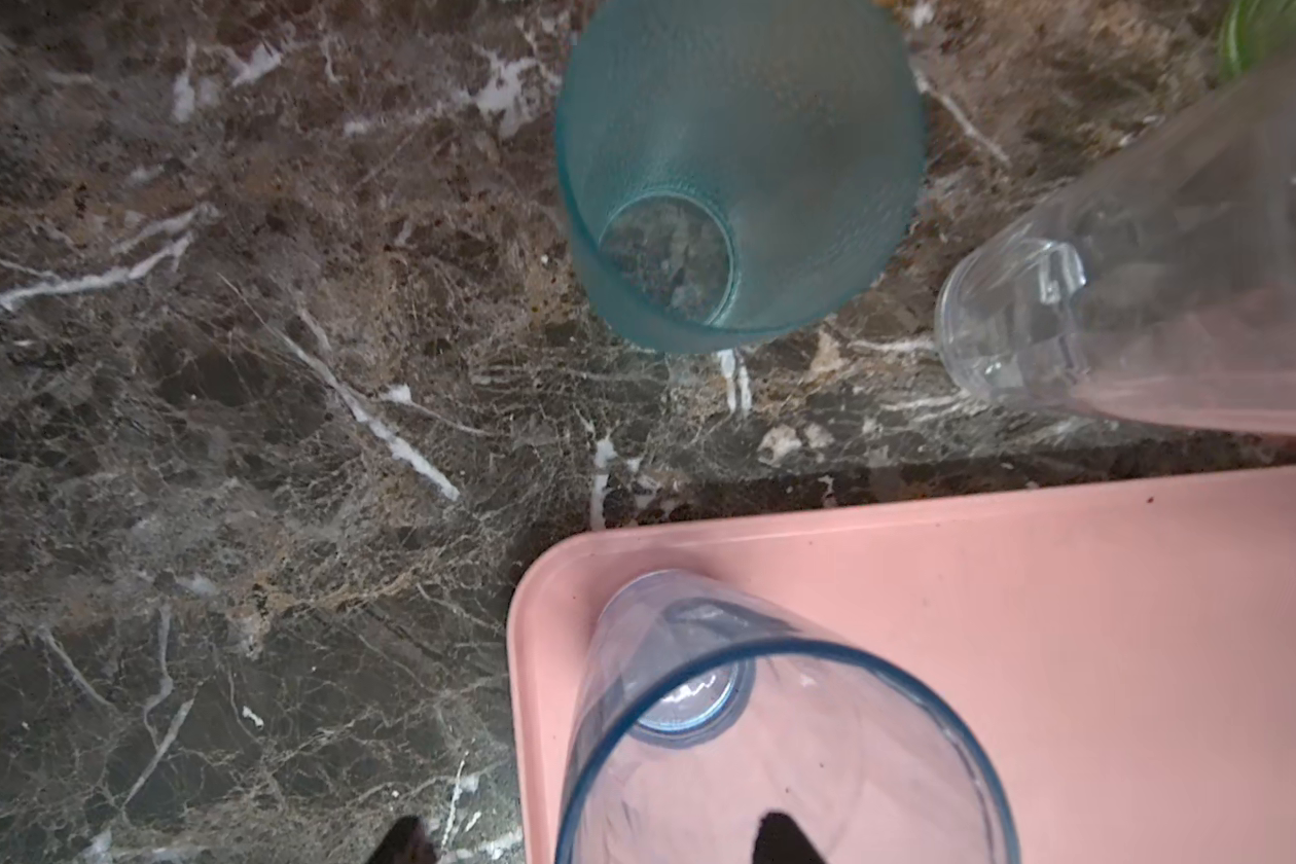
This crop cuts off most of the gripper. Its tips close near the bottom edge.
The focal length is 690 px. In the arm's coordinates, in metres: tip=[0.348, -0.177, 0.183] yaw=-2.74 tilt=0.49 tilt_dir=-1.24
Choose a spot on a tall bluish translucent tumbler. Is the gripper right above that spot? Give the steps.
Tall bluish translucent tumbler: pixel (740, 715)
Where the gripper would land: (572, 771)
Error right in the image ≈ 0.066 m
Error up in the image ≈ -0.036 m (as if seen from straight overhead; perspective puts the point's pixel above the landing spot)
Image right, in the arm's axes = (cos(yaw), sin(yaw)) = (cos(-2.74), sin(-2.74)) = (-0.920, -0.391)
Image up, in the arm's axes = (-sin(yaw), cos(yaw)) = (0.391, -0.920)
Move = error right × image right + error up × image up = 0.066 × (-0.920, -0.391) + (-0.036) × (0.391, -0.920) = (-0.075, 0.007) m
Target = tip + move = (0.348, -0.177) + (-0.075, 0.007) = (0.273, -0.170) m
Distance to move = √((-0.075)² + 0.007²) = 0.075 m
Lined up (within 0.02 m)? 0.075 ≥ 0.02, so no
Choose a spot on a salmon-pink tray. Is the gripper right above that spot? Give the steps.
Salmon-pink tray: pixel (1226, 659)
Where the gripper would land: (572, 771)
Error right in the image ≈ 0.258 m
Error up in the image ≈ -0.019 m (as if seen from straight overhead; perspective puts the point's pixel above the landing spot)
Image right, in the arm's axes = (cos(yaw), sin(yaw)) = (cos(-2.74), sin(-2.74)) = (-0.920, -0.391)
Image up, in the arm's axes = (-sin(yaw), cos(yaw)) = (0.391, -0.920)
Move = error right × image right + error up × image up = 0.258 × (-0.920, -0.391) + (-0.019) × (0.391, -0.920) = (-0.245, -0.083) m
Target = tip + move = (0.348, -0.177) + (-0.245, -0.083) = (0.103, -0.260) m
Distance to move = √((-0.245)² + (-0.083)²) = 0.259 m
Lined up (within 0.02 m)? 0.259 ≥ 0.02, so no
